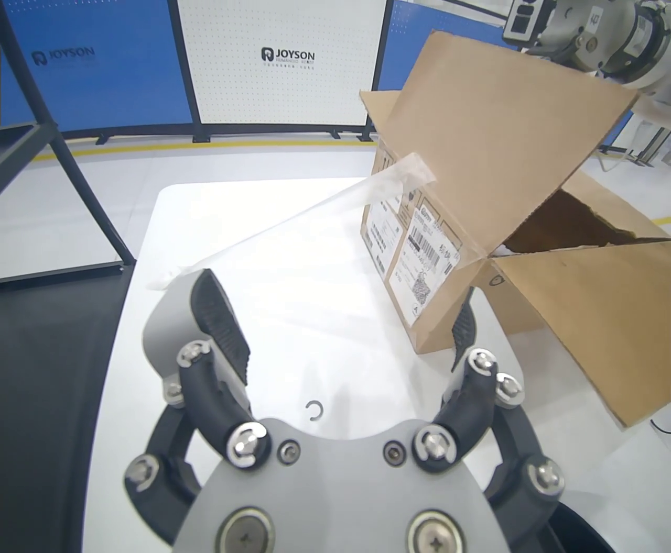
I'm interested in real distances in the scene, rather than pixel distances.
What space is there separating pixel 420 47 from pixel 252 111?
155.4 centimetres

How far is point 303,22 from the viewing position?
174.1 cm

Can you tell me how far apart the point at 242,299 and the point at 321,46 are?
241.6 cm

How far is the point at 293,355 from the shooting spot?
0.28 m

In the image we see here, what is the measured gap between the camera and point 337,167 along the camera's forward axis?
6.724 ft

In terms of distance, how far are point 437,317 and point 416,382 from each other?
0.08 m

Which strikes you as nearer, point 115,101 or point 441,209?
point 441,209

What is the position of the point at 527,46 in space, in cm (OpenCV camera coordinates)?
(20.3, -25.4, 24.7)

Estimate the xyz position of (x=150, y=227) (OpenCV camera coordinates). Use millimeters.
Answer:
(-308, -79, 390)

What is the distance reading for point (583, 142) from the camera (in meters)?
0.13

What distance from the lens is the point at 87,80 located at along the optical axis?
1.56 m

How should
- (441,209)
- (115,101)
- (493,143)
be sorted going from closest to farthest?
(493,143) → (441,209) → (115,101)

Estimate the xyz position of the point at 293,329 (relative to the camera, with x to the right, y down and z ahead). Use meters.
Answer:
(-0.058, 0.065, 0.306)

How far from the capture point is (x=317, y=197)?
1.655 feet

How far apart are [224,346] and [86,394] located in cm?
56.4

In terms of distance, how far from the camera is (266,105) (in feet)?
6.80

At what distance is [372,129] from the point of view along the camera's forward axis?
249.4 centimetres

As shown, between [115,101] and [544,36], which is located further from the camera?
[115,101]

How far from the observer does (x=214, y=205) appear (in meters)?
0.45

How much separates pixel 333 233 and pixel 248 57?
2.21m

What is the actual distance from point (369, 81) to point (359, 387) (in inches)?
105.22

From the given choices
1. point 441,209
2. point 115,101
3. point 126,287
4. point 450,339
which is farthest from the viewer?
point 115,101

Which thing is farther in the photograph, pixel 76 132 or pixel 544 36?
pixel 76 132
